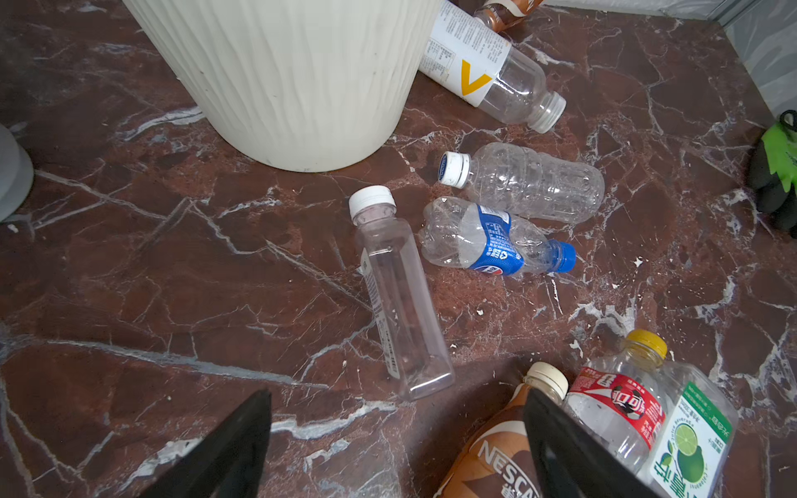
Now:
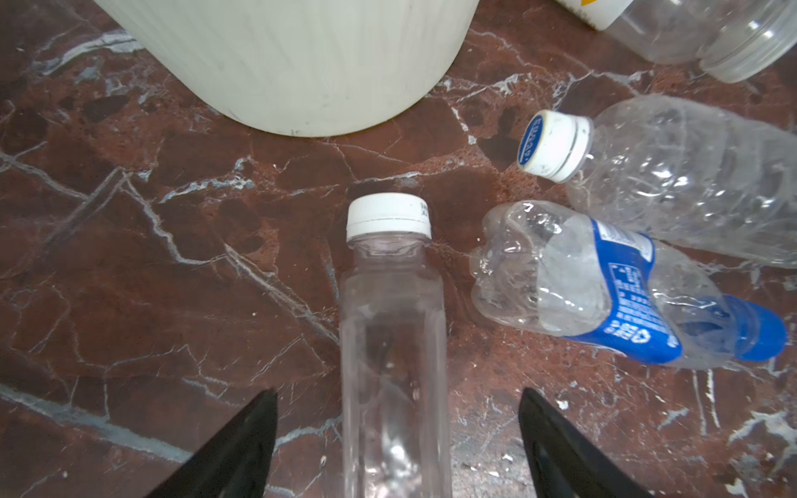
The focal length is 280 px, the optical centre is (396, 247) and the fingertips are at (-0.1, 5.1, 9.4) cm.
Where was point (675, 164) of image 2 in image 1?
[506, 173]
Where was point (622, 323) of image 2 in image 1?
[493, 248]
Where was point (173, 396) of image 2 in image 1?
[241, 337]
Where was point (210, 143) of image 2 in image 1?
[249, 179]
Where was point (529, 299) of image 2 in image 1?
[449, 243]
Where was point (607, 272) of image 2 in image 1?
[484, 226]
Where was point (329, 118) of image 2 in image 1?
[329, 159]
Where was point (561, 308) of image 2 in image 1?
[464, 245]
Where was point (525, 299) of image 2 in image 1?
[450, 243]
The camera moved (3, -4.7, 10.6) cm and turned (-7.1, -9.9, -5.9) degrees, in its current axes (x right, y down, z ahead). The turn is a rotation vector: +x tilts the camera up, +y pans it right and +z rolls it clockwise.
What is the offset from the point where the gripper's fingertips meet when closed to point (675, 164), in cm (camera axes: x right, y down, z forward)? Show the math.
Same point in image 1: (506, 173)
Lens distortion: small
With the camera's turn undone = (506, 173) rotated by (7.1, 9.9, 5.9) degrees = (583, 142)
Shift in x = 583 - 675 = -92 px
Pixels from centre = 583 - 396 = 187 px
Depth = (focal length * move right - pixels from centre * move ahead) / shift = (280 * 3 - 187 * 10.6) / (-92) = (840 - 1982.2) / (-92) = -1142.2 / (-92) = 12.4 cm
Right of the camera ≈ 12.4 cm
Down from the camera ≈ -3.5 cm
From the fingertips = (right, down, depth) - fingertips = (12.4, -3.5, 12.4) - (-0.1, 5.1, 9.4) = (12.5, -8.6, 3.0) cm
Between the fingers? no
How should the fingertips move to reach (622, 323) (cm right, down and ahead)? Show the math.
Same point in image 1: (493, 248)
Lens distortion: small
With the camera's turn undone = (493, 248) rotated by (7.1, 9.9, 5.9) degrees = (553, 225)
Shift in y = 225 - 323 = -98 px
Pixels from centre = 225 - 247 = -22 px
Depth = (focal length * move down - pixels from centre * move ahead) / shift = (280 * (-4.7) - (-22) * 10.6) / (-98) = (-1316 - (-233.2)) / (-98) = -1082.8 / (-98) = 11.0 cm
Right of the camera ≈ 8.9 cm
Down from the camera ≈ 2.8 cm
From the fingertips = (right, down, depth) - fingertips = (8.9, 2.8, 11.0) - (-0.1, 5.1, 9.4) = (9.0, -2.3, 1.6) cm
Between the fingers? no
